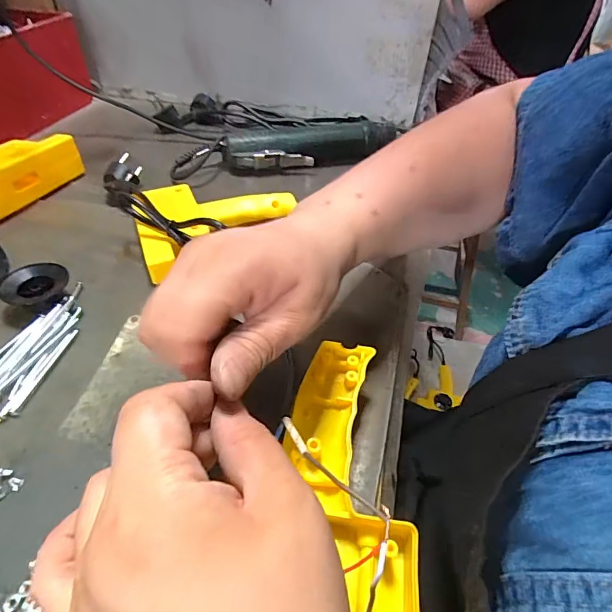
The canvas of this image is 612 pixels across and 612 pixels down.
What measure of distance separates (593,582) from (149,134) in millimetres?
636

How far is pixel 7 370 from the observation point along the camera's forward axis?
27.3 cm

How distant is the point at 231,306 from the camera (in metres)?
0.17

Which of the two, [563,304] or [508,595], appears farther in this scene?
[563,304]

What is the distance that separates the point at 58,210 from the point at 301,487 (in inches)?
16.57

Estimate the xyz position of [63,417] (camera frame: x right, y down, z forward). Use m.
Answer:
(-0.151, 0.069, 0.252)

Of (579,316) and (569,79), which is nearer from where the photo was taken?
(579,316)

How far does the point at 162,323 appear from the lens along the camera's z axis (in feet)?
0.55

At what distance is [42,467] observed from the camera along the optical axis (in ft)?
0.75

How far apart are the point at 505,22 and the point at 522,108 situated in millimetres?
852

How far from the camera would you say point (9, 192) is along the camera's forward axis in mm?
401

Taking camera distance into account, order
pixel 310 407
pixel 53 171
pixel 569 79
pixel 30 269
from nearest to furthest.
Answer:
pixel 310 407, pixel 569 79, pixel 30 269, pixel 53 171

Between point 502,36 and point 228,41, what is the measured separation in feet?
2.16

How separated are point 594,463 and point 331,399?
12.6cm

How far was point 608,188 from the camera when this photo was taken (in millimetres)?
232

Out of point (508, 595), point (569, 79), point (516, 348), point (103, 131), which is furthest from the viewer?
point (103, 131)

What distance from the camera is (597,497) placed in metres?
0.15

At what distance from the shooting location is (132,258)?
37.4 centimetres

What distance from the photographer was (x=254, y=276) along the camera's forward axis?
0.18 metres

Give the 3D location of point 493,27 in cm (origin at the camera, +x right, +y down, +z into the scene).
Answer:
(40.7, -60.8, 93.7)

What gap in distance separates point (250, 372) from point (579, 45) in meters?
1.21

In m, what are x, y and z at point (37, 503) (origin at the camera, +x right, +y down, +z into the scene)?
(-0.143, 0.105, 0.216)

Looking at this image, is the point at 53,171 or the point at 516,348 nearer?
the point at 516,348
